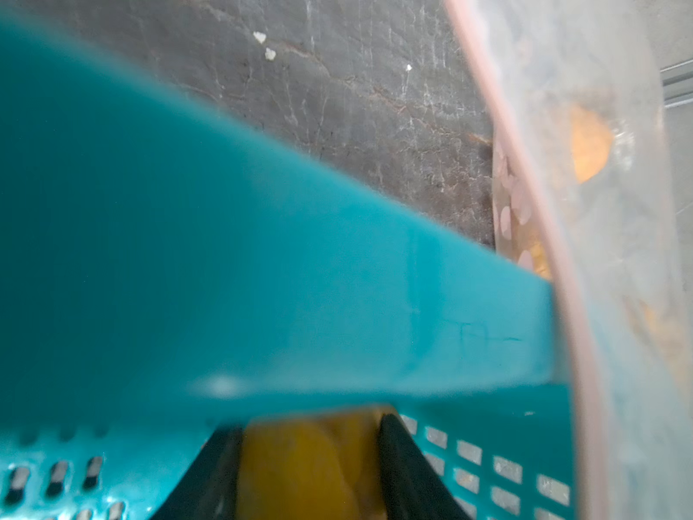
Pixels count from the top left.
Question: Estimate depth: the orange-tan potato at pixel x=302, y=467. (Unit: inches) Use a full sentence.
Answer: The orange-tan potato at pixel x=302, y=467 lies at roughly 3.0 in from the camera.

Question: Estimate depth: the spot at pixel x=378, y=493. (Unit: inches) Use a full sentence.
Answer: The spot at pixel x=378, y=493 lies at roughly 3.3 in from the camera.

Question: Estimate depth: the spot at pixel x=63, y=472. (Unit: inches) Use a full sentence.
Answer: The spot at pixel x=63, y=472 lies at roughly 3.1 in from the camera.

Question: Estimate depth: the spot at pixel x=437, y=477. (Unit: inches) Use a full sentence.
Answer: The spot at pixel x=437, y=477 lies at roughly 2.7 in from the camera.

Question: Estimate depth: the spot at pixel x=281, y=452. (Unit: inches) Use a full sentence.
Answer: The spot at pixel x=281, y=452 lies at roughly 3.0 in from the camera.

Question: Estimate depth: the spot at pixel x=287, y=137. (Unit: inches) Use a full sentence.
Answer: The spot at pixel x=287, y=137 lies at roughly 5.2 in from the camera.

